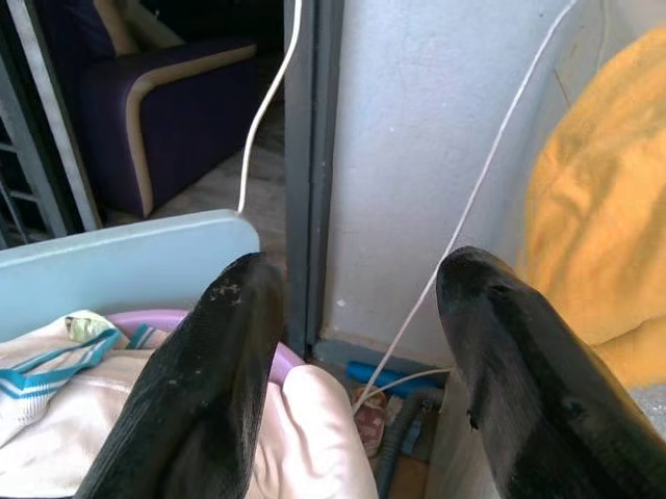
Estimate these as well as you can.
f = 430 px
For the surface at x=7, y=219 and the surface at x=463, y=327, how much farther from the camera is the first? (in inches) 40.5 inches
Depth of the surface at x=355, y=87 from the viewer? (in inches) 28.6 inches
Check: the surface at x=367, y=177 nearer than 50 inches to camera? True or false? True
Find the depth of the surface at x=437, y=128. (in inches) 28.6 inches
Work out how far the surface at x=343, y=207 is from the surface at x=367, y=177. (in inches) 3.3 inches
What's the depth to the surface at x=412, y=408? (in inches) 36.3 inches
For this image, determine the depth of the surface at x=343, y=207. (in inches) 33.8 inches
